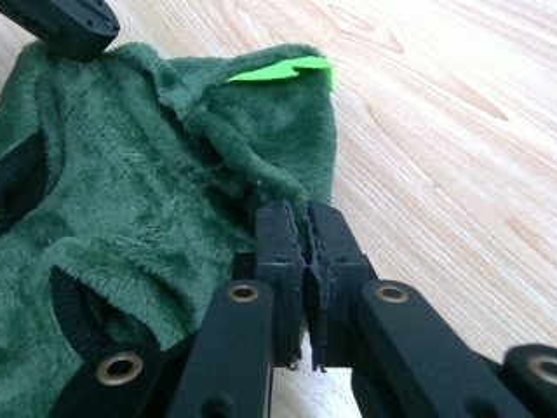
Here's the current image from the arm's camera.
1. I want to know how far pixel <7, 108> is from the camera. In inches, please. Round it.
5 inches.
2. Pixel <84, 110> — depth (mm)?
145 millimetres.
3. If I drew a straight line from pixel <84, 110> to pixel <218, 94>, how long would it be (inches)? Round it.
2 inches.
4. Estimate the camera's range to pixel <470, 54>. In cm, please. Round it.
23 centimetres.
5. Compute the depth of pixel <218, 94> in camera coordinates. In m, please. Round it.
0.15 metres.
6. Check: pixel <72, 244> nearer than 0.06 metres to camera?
Nope.
